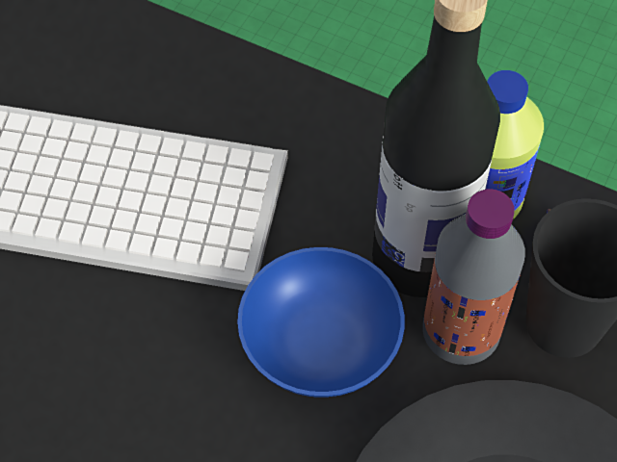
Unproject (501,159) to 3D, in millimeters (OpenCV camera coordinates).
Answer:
(142, -53, 879)

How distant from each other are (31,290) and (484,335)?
0.351 metres

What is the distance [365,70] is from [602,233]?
110.6 centimetres

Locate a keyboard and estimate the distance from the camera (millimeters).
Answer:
(136, 197), 957 millimeters

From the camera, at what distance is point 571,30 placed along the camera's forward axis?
1.978m

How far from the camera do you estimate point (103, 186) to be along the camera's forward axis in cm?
96.6

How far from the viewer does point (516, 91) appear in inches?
33.72

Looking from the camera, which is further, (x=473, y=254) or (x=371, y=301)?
(x=371, y=301)

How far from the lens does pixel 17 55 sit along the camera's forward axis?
1.055 metres

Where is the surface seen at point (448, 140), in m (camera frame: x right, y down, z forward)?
(0.089, -0.058, 0.762)

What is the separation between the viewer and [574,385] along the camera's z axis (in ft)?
2.921

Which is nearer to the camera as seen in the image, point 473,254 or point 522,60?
point 473,254

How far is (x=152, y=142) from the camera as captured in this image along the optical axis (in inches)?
38.78

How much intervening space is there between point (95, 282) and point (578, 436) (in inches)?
15.10

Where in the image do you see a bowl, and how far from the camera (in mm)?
(321, 321), 913 mm

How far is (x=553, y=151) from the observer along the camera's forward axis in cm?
184.9

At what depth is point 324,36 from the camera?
197.1cm

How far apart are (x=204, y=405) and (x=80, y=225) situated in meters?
0.179

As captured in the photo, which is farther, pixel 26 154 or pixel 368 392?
pixel 26 154
